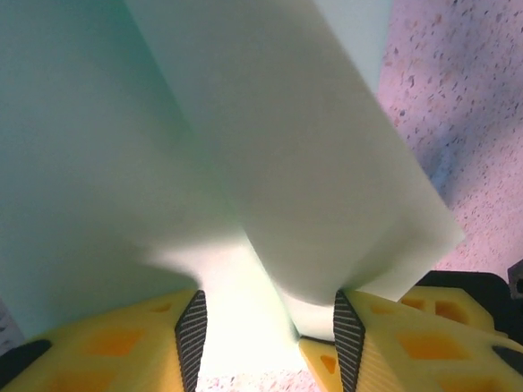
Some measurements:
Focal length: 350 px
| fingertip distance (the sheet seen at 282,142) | 2 in. |
